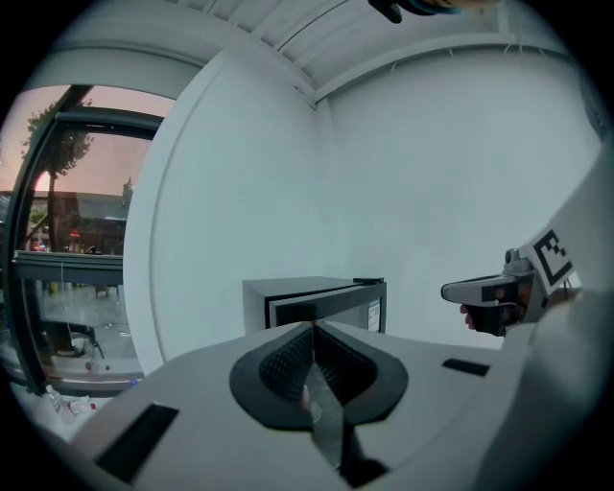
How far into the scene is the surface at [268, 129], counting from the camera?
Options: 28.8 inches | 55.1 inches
28.8 inches
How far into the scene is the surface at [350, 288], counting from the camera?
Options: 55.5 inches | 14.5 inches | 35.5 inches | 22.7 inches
14.5 inches
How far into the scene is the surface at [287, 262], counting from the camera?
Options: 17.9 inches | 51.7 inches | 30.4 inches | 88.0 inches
30.4 inches
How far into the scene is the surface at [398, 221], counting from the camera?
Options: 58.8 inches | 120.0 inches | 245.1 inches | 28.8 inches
28.8 inches
